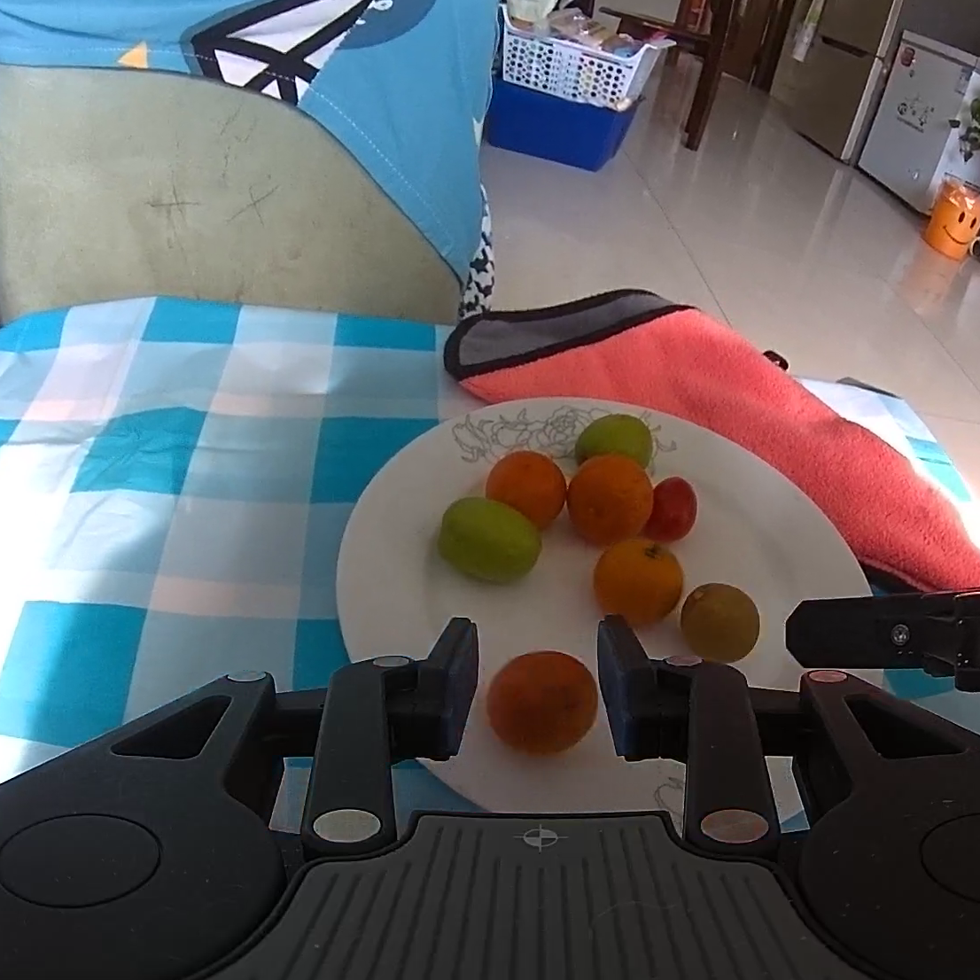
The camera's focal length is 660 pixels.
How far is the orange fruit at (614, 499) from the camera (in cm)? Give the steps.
True size ≈ 3.2 cm
Edge pixels: (567, 499), (652, 499)
Apparent size = 652 − 567 = 85 px
Distance from the camera = focal length × true size / apparent size = 660 × 3.2 / 85 = 24.8 cm
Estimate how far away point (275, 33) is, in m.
0.247
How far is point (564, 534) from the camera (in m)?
0.258
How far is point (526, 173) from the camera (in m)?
1.539
